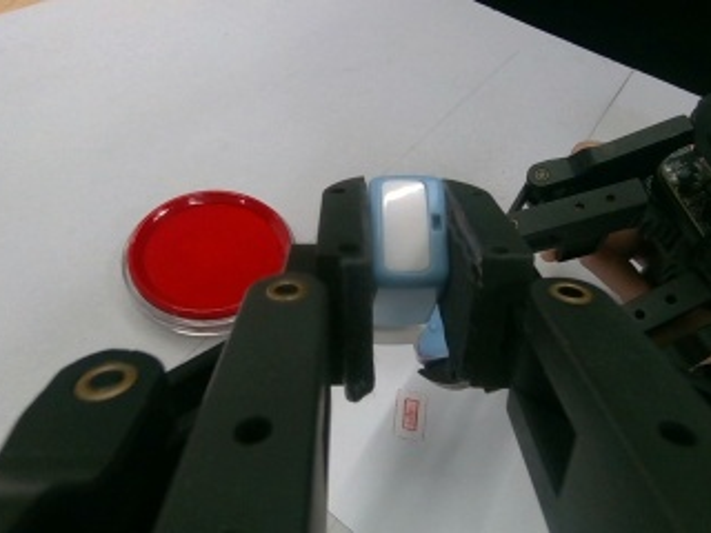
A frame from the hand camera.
farther of the tiny white tag at x=409, y=414 and point x=52, y=34: Point x=52, y=34.
farther of point x=45, y=349 and point x=356, y=260: Point x=45, y=349.
farther of point x=216, y=289 and point x=649, y=260: Point x=216, y=289.
